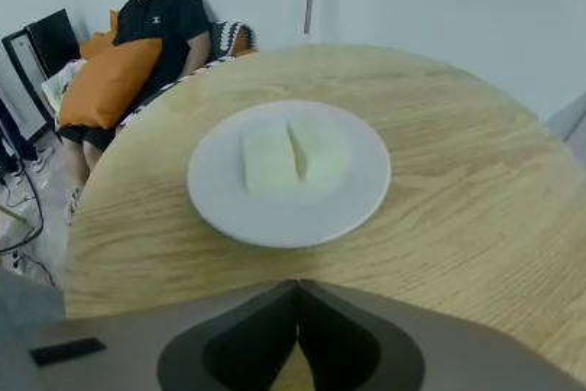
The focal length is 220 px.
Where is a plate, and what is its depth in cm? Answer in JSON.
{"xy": [300, 216], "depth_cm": 13.4}
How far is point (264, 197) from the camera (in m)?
0.141
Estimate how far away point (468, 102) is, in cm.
24.2
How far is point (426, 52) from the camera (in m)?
0.625
